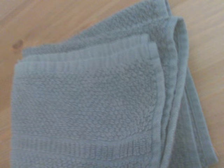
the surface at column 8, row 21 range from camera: 354 millimeters
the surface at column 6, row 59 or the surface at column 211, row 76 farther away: The surface at column 6, row 59
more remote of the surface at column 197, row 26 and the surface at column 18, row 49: The surface at column 18, row 49
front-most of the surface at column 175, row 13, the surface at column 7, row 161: The surface at column 175, row 13
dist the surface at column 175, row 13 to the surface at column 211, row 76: 73 millimeters
